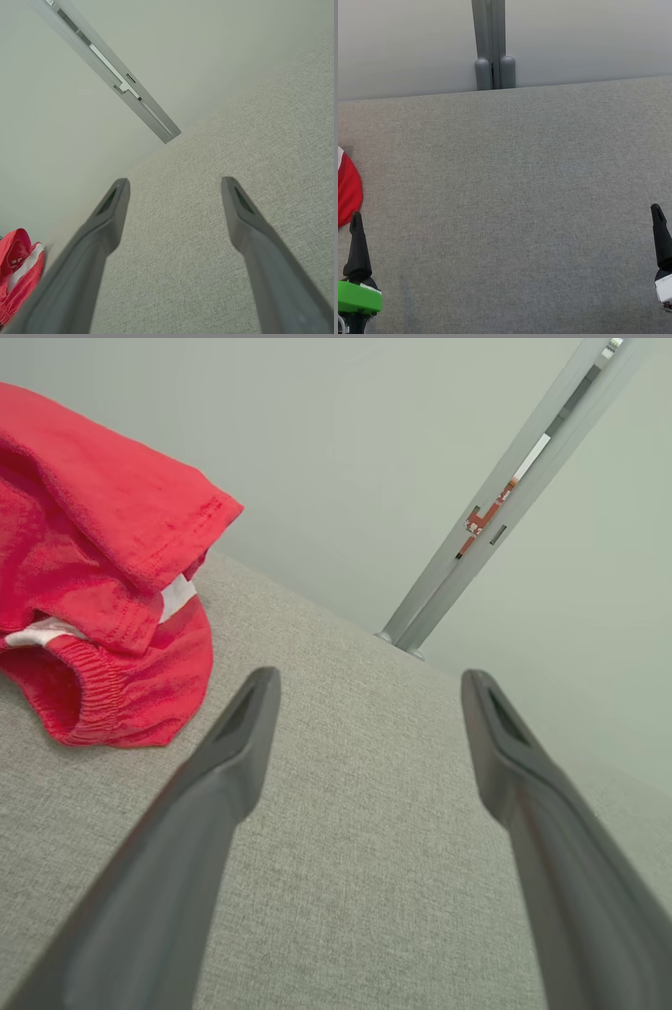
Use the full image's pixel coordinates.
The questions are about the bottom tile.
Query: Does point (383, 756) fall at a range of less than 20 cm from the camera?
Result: Nope.
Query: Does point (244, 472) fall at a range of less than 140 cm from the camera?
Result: Yep.
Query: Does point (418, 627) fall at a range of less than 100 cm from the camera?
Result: Yep.
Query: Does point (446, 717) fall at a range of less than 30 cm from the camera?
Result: Nope.
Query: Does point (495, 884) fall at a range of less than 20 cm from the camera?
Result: Nope.
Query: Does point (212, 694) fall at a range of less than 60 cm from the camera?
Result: Yep.
